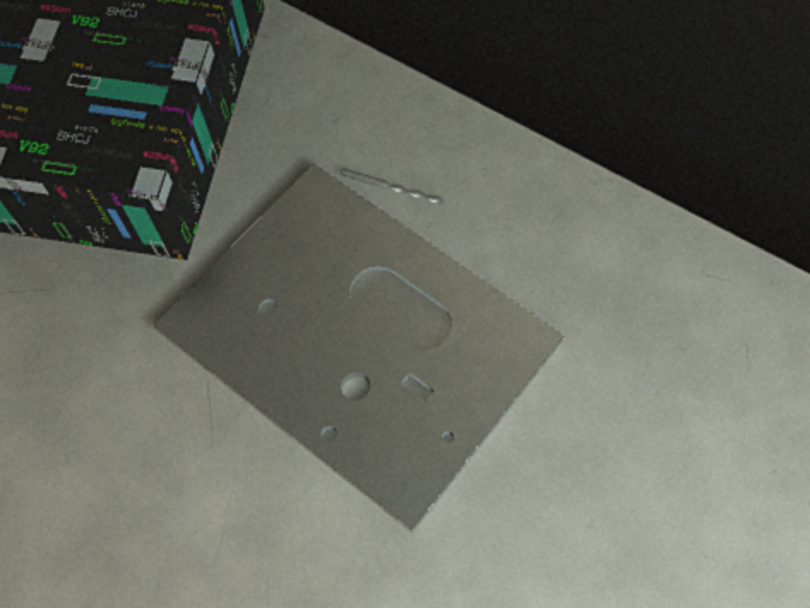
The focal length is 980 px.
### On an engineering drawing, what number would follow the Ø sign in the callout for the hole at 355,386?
about 2 centimeters

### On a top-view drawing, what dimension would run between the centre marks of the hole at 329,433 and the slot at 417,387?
about 6 centimeters

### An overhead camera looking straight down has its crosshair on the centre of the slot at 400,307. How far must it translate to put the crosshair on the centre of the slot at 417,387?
about 6 centimeters

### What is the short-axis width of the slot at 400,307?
about 4 centimeters

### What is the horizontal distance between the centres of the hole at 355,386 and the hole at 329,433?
about 3 centimeters

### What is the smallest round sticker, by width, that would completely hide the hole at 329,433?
about 1 centimeter

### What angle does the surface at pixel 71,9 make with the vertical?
about 90°

